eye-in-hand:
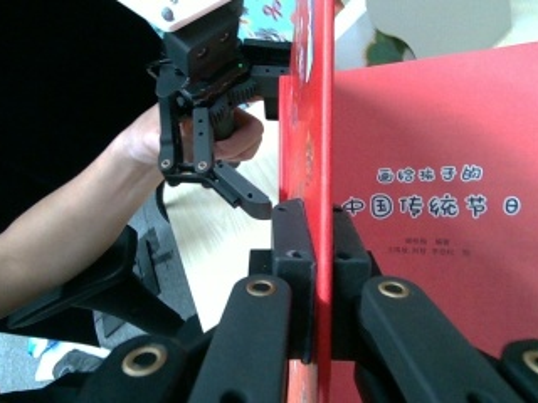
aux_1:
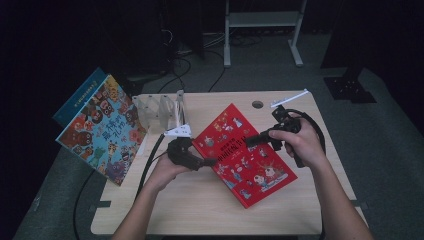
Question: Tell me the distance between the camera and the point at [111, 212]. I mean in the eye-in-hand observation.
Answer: 40.2 centimeters

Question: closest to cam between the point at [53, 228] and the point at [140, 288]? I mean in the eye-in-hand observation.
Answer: the point at [53, 228]

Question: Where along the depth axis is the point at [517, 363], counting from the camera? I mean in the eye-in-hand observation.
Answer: 5.3 centimeters

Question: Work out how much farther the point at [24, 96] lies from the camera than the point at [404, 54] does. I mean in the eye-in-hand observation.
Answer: 71.4 centimeters

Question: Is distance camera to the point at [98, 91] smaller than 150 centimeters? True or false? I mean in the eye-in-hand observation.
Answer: true

